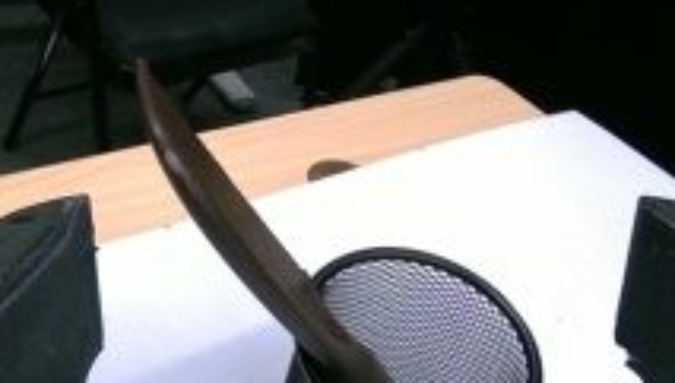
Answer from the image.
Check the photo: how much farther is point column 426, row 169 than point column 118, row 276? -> Point column 426, row 169 is more remote from the camera than point column 118, row 276 by 0.135 m.
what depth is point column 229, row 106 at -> The picture puts point column 229, row 106 at a depth of 1.616 m.
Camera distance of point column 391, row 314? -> Point column 391, row 314 lies at roughly 0.284 m from the camera.
